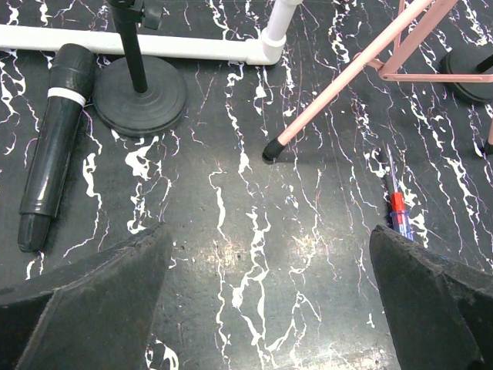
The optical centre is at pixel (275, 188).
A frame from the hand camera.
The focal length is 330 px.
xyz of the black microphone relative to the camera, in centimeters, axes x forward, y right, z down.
(37.4, -22.9, -13.9)
